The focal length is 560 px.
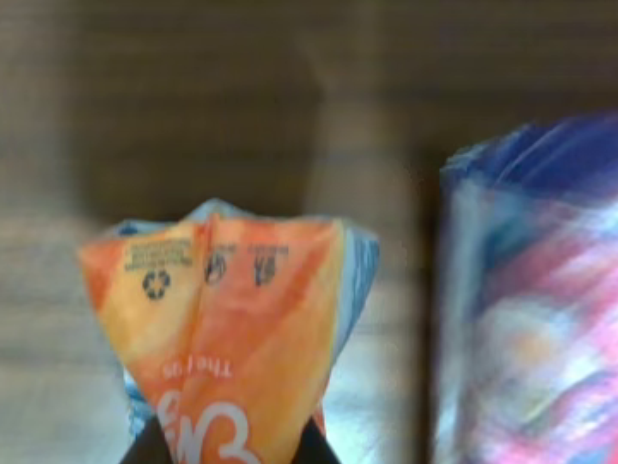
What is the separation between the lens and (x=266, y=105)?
4.49 inches

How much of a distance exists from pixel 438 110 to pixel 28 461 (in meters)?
0.124

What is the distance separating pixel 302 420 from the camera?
0.075 m

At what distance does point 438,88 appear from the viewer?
11.9cm

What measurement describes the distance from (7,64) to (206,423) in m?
0.081

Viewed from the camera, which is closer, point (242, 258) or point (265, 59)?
point (242, 258)

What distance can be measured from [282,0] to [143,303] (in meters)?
0.065

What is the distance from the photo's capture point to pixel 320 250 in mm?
86

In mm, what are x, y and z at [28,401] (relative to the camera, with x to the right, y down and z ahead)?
(-66, 40, 122)

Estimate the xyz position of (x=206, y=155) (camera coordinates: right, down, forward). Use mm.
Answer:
(-21, -16, 114)

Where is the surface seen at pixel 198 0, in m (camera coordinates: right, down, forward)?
(-0.022, -0.045, 0.107)

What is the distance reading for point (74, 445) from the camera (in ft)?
0.416

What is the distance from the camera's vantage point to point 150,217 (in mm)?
116

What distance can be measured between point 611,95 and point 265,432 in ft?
0.331

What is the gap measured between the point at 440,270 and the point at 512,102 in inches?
1.47

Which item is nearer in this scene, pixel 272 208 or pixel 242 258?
pixel 242 258

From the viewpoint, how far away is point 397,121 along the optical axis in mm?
119

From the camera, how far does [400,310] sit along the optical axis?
130 mm

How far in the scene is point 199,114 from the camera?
0.368 feet

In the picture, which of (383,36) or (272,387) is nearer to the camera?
(272,387)
